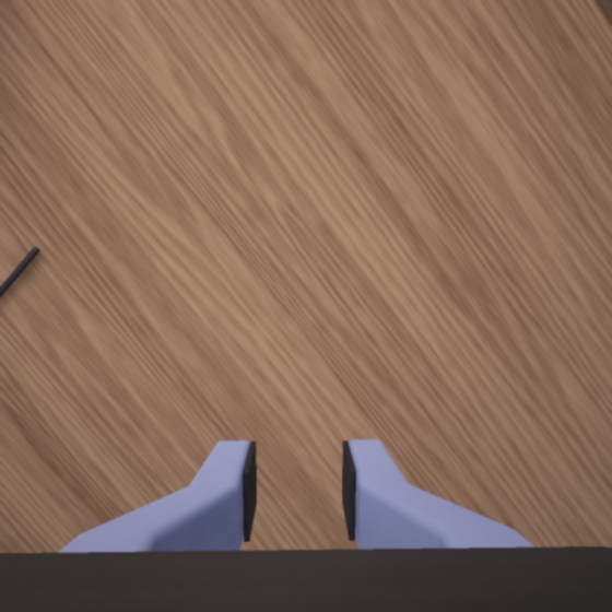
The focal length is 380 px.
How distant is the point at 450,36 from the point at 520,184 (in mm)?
81

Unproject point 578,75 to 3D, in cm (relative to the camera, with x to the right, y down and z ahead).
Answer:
(13.6, -11.5, 18.8)

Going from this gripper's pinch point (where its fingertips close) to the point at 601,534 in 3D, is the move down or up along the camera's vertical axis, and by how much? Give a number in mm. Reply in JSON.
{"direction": "down", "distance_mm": 82}

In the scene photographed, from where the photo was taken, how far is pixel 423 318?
0.200m

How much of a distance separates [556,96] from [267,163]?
14.9 cm

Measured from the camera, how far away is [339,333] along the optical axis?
0.201m

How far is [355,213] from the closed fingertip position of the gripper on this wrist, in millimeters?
132

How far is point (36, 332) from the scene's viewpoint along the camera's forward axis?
201mm

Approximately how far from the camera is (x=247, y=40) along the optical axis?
18.7cm

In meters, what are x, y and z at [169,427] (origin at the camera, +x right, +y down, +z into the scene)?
(-0.074, 0.067, 0.206)

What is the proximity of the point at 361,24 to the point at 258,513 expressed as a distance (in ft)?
0.857

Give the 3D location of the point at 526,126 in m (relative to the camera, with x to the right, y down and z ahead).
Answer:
(0.111, -0.091, 0.190)

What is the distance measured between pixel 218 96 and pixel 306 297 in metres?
0.110

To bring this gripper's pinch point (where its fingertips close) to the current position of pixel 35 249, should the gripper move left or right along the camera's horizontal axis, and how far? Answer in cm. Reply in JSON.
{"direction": "left", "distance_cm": 13.7}

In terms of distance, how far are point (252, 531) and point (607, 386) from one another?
0.687ft

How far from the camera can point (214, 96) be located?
189 millimetres

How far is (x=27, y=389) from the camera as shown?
0.204m

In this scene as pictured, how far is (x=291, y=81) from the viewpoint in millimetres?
188

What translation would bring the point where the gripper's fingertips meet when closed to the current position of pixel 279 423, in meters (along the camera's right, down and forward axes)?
(-0.013, 0.017, 0.099)

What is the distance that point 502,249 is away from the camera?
0.196 meters

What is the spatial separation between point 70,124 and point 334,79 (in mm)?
135

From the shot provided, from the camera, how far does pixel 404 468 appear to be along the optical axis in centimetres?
20.8
